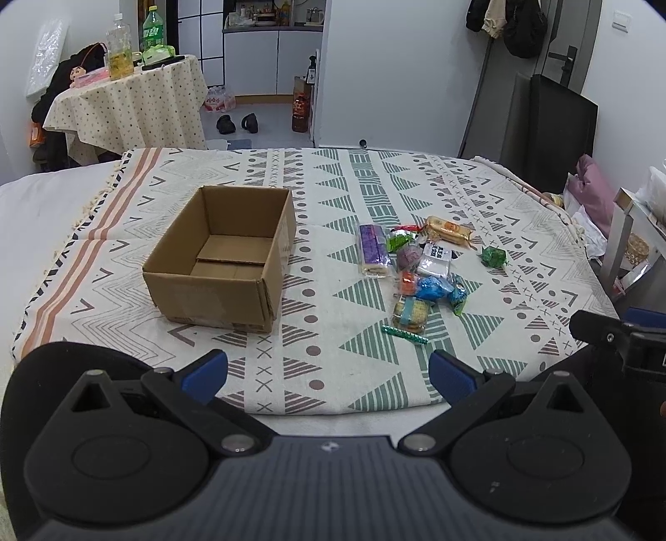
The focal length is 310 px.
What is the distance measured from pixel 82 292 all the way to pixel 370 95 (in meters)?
1.668

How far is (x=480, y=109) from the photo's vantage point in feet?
4.873

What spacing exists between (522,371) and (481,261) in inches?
9.29

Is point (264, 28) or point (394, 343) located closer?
point (394, 343)

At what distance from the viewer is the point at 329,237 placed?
535mm

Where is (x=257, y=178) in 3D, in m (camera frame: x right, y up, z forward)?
(-0.169, 0.232, 0.686)

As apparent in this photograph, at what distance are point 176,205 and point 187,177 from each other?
0.431 feet

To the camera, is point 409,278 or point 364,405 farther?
point 409,278

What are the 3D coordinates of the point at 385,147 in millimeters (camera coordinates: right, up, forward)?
(344, 801, 1772)

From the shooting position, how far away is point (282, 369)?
14.07 inches

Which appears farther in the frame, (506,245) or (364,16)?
(364,16)

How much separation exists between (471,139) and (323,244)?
5.393ft

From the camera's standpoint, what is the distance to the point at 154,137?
2.673 ft

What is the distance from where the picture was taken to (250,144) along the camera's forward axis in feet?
6.000

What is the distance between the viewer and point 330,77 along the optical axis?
56.19 inches

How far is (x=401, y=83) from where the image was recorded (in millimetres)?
1460

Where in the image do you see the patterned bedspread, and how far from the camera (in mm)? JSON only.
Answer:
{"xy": [333, 179], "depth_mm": 696}

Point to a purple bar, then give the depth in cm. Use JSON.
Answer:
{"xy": [373, 249], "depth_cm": 48.4}

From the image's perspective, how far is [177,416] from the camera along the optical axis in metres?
0.067
